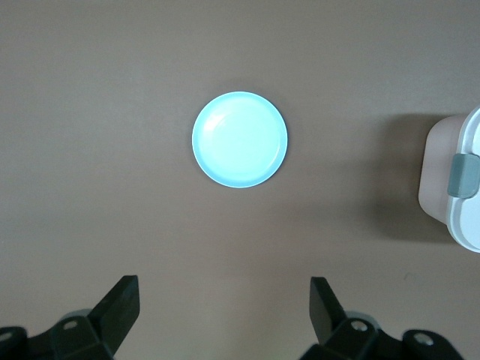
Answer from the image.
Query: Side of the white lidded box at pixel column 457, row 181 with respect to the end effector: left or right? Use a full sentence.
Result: Compared with the jaws, the white lidded box at pixel column 457, row 181 is off to the right.
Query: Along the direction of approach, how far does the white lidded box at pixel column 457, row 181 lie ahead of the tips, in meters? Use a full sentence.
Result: The forward offset of the white lidded box at pixel column 457, row 181 from the gripper's fingertips along the gripper's pointing direction is 0.267 m.
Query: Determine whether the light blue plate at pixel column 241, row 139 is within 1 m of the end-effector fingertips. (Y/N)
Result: Y
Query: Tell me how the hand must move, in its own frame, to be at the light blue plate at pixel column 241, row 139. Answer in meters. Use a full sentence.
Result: The hand-frame displacement from the fingertips to the light blue plate at pixel column 241, row 139 is 0.007 m to the right, 0.111 m up and 0.423 m forward.
